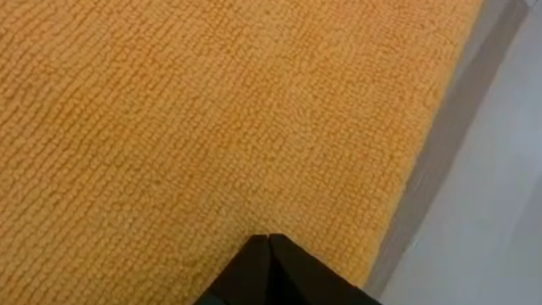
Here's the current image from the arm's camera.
The z-distance from the camera to the surface at (221, 235) is 10.6 centimeters.
Of the surface at (0, 90) and the surface at (290, 190), the one in front from the camera's view is the surface at (0, 90).
In camera coordinates, the surface at (35, 59) has a depth of 10.0 centimeters.
In this image, the depth of the surface at (170, 33) is roughly 11.4 centimeters.
Straight-line distance, the surface at (170, 33) to the surface at (0, 90): 4.5 centimeters.
